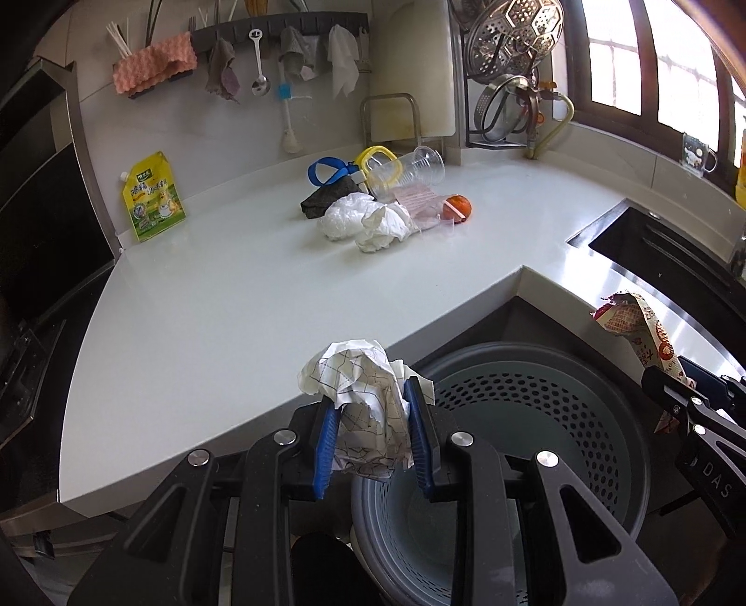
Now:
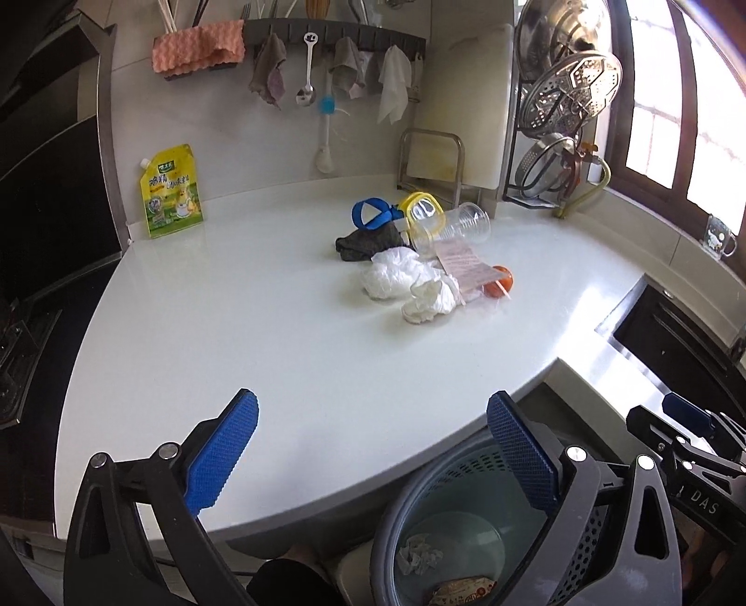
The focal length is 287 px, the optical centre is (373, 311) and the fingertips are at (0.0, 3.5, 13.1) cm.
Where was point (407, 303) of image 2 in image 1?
[359, 235]
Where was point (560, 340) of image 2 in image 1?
[527, 252]
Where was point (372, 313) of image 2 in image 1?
[332, 252]
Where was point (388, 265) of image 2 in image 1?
[340, 207]
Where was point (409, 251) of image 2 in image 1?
[362, 195]
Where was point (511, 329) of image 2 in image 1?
[470, 247]
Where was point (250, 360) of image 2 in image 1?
[224, 316]
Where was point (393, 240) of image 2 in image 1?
[351, 191]
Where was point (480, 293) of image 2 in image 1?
[437, 221]
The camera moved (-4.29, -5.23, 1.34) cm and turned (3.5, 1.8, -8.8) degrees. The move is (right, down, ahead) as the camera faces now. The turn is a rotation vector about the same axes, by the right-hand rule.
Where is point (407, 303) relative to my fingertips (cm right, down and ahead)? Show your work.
Same point in image 1: (359, 235)
Lens distortion: small
Corrected for the turn = (359, 235) rotated by (-3.5, -1.8, 8.8) degrees = (361, 251)
Shift in y = 251 − 303 = -52 px
Pixels from centre = 251 − 311 = -60 px
Depth = (focal length × move down − pixels from centre × move ahead) / shift = (287 × (-5.23) − (-60) × 1.34) / (-52) = (-1501.01 − (-80.4)) / (-52) = -1420.61 / (-52) = 27.3 cm
Right of the camera = (x − centre x) × depth / focal length = (407 − 373) × 27.3 / 287 = 3.2 cm
Down from the camera = (y − centre y) × depth / focal length = (303 − 311) × 27.3 / 287 = -0.8 cm
Offset = (right, down, depth) − fingertips = (3.2, -0.8, 27.3) − (0.0, 3.5, 13.1) = (3.2, -4.3, 14.2) cm
Would the fingertips close on that exact spot? no
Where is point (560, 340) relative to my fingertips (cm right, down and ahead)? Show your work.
Same point in image 1: (527, 252)
Lens distortion: too large to triangulate
Depth by eye ≈ 26.0 cm
Right of the camera ≈ 20.1 cm
Down from the camera ≈ 3.1 cm
Offset = (right, down, depth) − fingertips = (20.1, 3.1, 26.0) − (0.0, 3.5, 13.1) = (20.1, -0.4, 12.9) cm
Would the fingertips close on that exact spot? no
